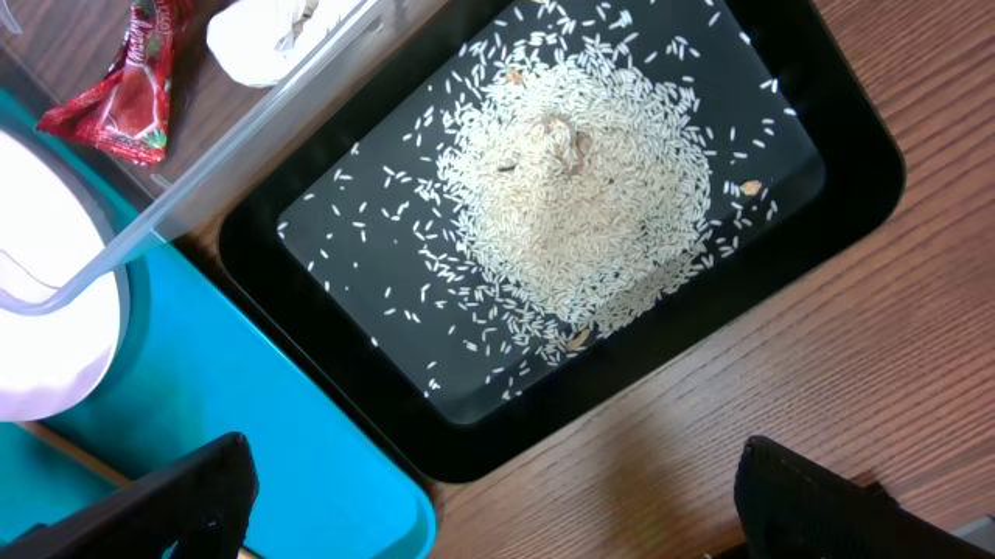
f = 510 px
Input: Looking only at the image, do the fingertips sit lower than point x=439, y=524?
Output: No.
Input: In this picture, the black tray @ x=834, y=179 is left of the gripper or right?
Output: That's right.
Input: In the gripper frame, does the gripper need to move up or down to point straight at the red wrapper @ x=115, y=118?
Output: You'd move up.
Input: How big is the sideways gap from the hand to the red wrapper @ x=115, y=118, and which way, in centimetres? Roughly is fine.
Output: 19 centimetres to the left, approximately.
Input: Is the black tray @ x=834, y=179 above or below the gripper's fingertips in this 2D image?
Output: In the 2D image, the black tray @ x=834, y=179 is above the gripper's fingertips.
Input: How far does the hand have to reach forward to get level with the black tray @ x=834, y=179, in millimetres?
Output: Roughly 175 millimetres ahead of the tips.
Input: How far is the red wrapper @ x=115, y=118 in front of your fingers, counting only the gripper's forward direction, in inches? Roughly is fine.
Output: 7 inches or so.
